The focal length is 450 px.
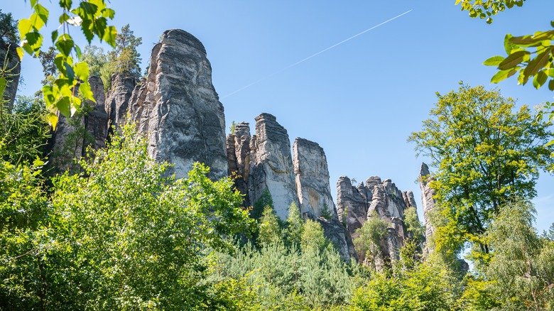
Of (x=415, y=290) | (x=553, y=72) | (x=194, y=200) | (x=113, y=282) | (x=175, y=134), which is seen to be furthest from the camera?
(x=175, y=134)

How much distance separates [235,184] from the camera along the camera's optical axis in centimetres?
4338

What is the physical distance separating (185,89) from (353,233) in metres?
31.2

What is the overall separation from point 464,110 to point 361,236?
32.8 m

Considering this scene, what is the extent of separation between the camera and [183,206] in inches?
456

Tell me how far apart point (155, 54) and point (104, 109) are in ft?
26.7

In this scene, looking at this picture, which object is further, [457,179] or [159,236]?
[457,179]

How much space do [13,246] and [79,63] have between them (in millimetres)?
7780

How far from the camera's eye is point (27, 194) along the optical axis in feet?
30.3

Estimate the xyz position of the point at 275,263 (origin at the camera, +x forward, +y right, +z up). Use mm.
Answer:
(26688, -63, -6415)

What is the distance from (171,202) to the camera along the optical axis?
36.0ft

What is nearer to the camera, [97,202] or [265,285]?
[97,202]

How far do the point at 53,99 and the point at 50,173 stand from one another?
3237 centimetres

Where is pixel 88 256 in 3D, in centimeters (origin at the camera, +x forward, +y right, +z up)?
(948, -397, -213)

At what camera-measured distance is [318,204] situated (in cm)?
4894

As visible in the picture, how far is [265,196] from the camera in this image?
138 ft

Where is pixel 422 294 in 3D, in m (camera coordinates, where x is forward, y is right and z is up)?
(16.17, 5.21, -4.98)

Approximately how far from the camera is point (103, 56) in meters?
52.8

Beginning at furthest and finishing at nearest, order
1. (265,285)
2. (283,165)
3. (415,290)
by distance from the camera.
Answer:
(283,165) → (265,285) → (415,290)

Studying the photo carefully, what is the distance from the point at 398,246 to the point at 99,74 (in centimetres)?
3779

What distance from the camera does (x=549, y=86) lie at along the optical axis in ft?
6.79

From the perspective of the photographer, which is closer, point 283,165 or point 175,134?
point 175,134

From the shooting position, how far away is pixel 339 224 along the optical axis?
45844mm
